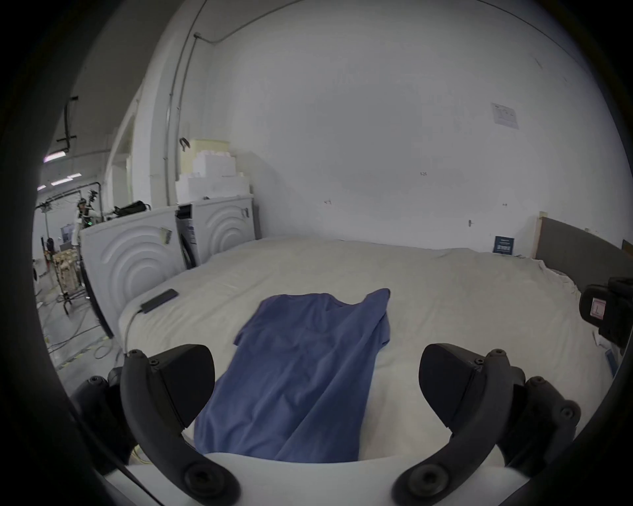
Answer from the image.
Tell me the distance from the camera to point [284, 190]. Round it. Spell it out.
Fifty-four inches
What's the range from the camera to point [186, 327]? Round it. Spell it out.
Sixteen inches
Estimate the depth separation of point [432, 176] relative to point [346, 281]. Round it. Spell it out.
Eleven inches
Can you see whether point [472, 274] or point [277, 302] is farther from the camera?
Point [472, 274]
